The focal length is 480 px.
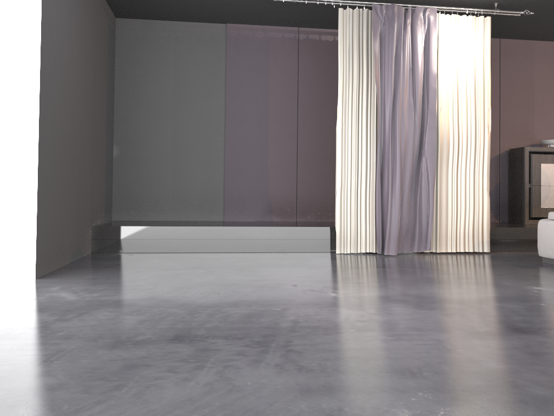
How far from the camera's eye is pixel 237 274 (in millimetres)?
4029

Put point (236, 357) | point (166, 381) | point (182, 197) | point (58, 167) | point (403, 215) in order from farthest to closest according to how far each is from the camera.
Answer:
point (182, 197) > point (403, 215) > point (58, 167) > point (236, 357) > point (166, 381)

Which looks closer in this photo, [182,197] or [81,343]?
[81,343]

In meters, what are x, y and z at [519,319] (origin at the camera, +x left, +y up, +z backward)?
(-1.34, -0.75, -2.65)

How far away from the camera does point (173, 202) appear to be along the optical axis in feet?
21.1

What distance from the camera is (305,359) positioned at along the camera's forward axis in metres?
1.97

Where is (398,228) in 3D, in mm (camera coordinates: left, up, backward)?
(-1374, -501, -5395)

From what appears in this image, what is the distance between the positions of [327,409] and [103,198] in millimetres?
4930

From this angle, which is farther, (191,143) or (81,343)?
(191,143)

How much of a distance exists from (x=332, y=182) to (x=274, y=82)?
1613 millimetres

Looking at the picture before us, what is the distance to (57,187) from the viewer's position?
4.16 metres

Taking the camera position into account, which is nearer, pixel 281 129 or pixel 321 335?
pixel 321 335

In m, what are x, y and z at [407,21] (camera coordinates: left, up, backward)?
(-1.49, 1.85, -5.48)

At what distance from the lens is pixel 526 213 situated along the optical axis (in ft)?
21.7

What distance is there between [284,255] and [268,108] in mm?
2248

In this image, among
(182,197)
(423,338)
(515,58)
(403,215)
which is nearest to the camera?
(423,338)

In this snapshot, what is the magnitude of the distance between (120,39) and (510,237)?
5.63 m

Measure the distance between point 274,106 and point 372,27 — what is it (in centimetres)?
177

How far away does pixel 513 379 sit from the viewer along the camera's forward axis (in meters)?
1.78

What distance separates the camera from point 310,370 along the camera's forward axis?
6.07 feet

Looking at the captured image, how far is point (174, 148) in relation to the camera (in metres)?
6.46

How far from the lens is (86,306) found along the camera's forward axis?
2.83 meters

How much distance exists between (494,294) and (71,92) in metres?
3.99
